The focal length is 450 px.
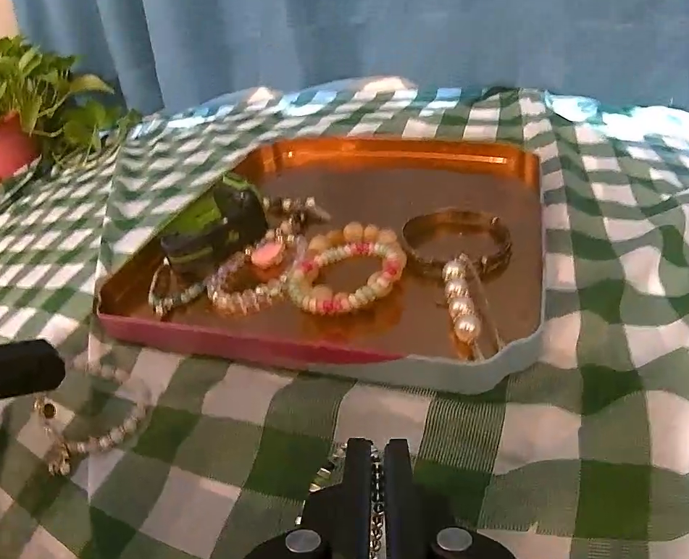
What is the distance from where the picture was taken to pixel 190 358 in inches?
8.13

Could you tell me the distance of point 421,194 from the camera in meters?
0.316

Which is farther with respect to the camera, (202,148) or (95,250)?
(202,148)

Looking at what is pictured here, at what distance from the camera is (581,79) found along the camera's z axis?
40.7 centimetres

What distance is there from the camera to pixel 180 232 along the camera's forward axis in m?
0.296

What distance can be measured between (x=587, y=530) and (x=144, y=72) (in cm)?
79.3

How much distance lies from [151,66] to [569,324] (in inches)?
28.44

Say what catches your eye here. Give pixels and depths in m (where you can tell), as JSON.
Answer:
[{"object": "silver chain bracelet", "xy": [377, 498]}, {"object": "pearl clip", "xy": [462, 299], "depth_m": 0.194}, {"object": "gold bangle", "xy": [455, 237]}, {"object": "red pot", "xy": [2, 140]}, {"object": "pearl bracelet", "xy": [111, 436]}]

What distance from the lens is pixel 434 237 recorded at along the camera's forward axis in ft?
0.856

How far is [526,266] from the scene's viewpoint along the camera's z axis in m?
0.228

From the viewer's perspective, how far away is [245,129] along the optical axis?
0.536 metres

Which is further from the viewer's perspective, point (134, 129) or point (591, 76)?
point (134, 129)

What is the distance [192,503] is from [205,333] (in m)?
0.080

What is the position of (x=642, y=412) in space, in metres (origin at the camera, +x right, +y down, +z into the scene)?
(0.108, 0.045, 0.130)

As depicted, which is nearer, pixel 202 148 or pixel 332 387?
pixel 332 387

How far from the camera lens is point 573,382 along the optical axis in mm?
156

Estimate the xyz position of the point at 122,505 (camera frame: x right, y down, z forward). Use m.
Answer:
(-0.090, 0.086, 0.144)

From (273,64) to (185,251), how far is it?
445 millimetres
